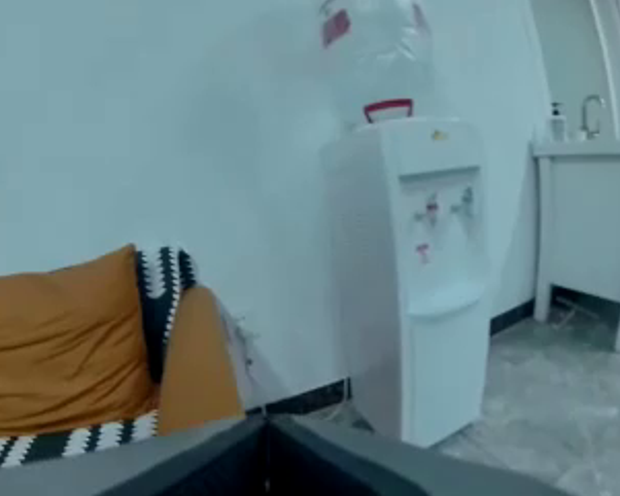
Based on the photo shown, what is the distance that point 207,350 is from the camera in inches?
16.33

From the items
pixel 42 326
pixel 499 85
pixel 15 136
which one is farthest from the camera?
pixel 499 85

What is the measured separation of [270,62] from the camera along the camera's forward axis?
75.5 cm

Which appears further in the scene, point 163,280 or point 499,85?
point 499,85

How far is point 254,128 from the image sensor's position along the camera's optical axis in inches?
30.16

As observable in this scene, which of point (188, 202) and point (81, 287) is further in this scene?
point (188, 202)

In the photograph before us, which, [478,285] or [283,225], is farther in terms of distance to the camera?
[283,225]

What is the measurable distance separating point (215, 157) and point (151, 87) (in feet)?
0.798

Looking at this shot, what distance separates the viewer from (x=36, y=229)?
0.599 meters

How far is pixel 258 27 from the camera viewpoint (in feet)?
2.391

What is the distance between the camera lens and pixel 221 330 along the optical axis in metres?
0.521

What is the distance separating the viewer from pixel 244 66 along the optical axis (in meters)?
0.733

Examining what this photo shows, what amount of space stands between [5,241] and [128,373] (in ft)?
1.645

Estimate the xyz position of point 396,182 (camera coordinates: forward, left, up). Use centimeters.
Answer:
(57.6, -16.4, 12.4)

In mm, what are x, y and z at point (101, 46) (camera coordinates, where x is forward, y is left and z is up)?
(599, 506, 519)

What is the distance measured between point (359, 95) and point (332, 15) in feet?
0.656

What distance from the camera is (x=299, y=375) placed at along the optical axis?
91.7 centimetres

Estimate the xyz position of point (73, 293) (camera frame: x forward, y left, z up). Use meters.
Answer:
(0.500, 0.462, -0.087)

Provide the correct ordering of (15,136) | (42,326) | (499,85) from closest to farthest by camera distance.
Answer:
(42,326)
(15,136)
(499,85)

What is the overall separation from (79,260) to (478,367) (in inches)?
42.04

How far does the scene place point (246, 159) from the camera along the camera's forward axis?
2.527ft

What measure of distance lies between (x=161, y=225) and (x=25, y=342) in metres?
0.410

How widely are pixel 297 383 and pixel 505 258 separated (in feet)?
3.209
